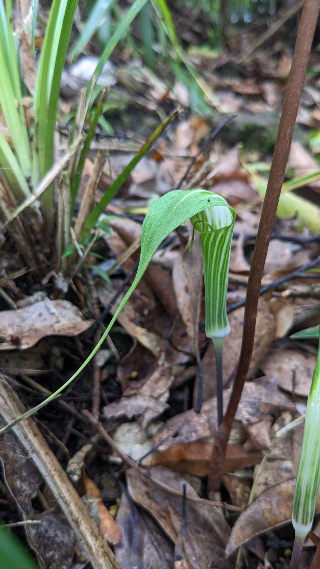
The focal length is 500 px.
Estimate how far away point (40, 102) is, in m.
0.278
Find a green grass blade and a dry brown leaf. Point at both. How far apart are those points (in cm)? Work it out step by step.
Green grass blade: pixel (124, 174), depth ≈ 30.0 cm
Dry brown leaf: pixel (205, 420), depth ≈ 29.2 cm
Gap in the image plane ≈ 15.3 cm
Depth gap = 30.0 − 29.2 = 0.8 cm
Straight-line distance = √(gap in the image plane² + depth gap²) = √(15.3² + 0.8²) = 15.3 cm
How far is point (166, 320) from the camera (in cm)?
36.0
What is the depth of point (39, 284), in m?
0.306
